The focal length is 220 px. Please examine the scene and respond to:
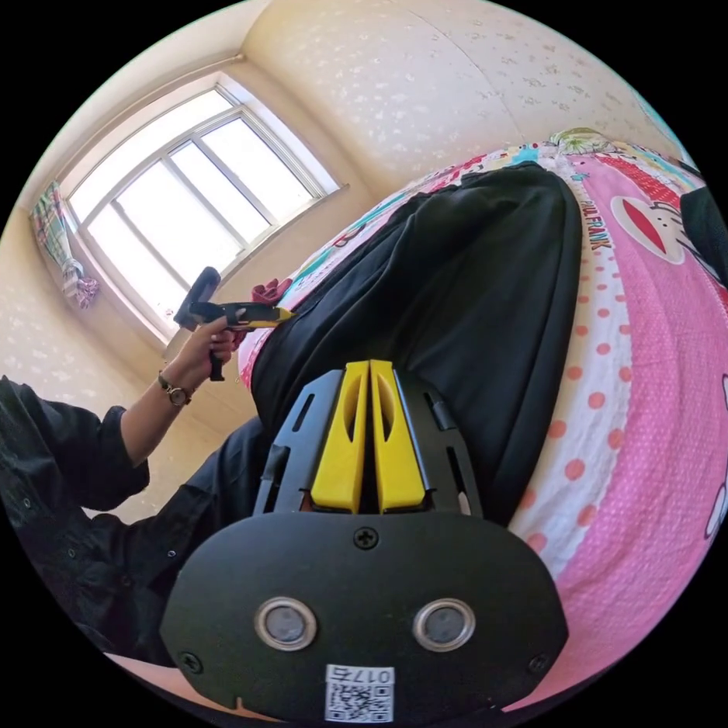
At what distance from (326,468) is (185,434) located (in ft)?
4.89

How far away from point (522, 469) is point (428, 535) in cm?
5.7

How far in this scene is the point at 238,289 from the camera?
1252 mm

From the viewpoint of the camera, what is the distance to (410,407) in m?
0.09

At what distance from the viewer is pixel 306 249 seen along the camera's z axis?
4.673ft

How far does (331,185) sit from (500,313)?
2.02 m

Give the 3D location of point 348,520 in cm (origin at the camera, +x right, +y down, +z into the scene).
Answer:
(-0.4, 4.0, 4.7)

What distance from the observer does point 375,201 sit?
5.271ft

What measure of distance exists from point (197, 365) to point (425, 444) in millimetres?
346

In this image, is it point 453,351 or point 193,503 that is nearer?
point 453,351

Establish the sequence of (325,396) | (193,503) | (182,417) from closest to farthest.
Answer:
1. (325,396)
2. (193,503)
3. (182,417)

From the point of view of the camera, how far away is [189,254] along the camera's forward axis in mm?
1160

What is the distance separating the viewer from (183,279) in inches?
46.12

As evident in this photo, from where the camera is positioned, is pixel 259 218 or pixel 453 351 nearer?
pixel 453 351

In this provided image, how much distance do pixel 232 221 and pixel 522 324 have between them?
6.322 ft

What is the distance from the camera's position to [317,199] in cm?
148.0

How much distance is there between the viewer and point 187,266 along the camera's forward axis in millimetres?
1171

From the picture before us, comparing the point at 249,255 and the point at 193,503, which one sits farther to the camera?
the point at 249,255

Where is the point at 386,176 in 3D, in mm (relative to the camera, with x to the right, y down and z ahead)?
(181, -1538, 1397)

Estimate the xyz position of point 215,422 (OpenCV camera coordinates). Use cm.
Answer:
(-108.5, 41.7, 132.9)

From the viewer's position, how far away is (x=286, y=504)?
0.180ft

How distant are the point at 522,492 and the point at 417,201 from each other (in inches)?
22.70

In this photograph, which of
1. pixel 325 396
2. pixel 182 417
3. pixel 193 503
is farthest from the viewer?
pixel 182 417
